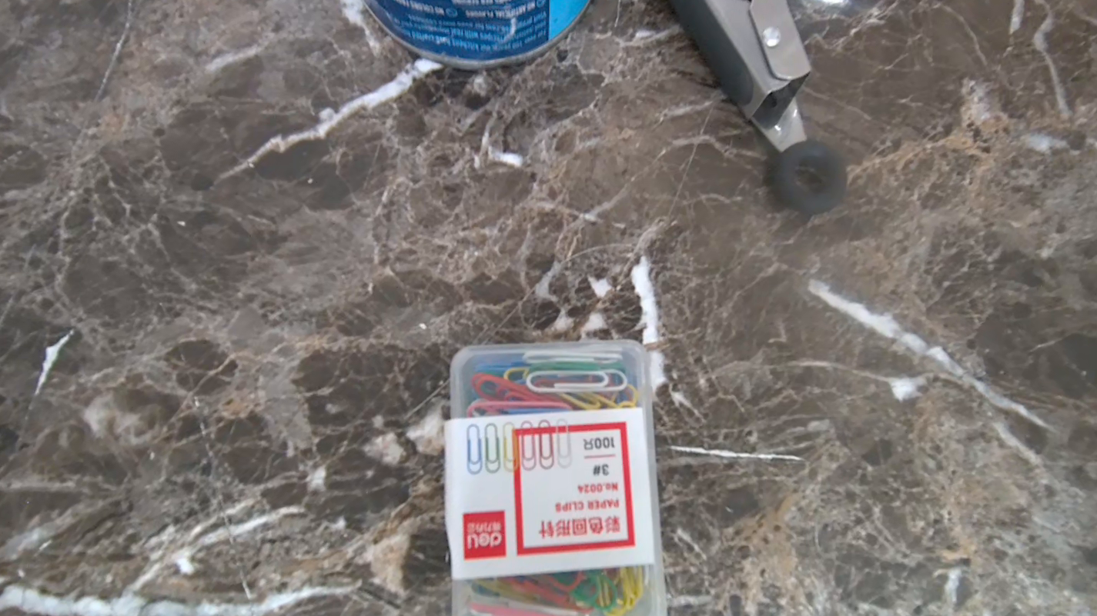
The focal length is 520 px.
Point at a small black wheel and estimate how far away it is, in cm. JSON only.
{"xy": [811, 180], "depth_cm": 16.5}
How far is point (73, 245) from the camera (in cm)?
15.3
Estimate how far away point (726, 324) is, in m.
0.162
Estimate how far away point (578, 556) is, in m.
0.124
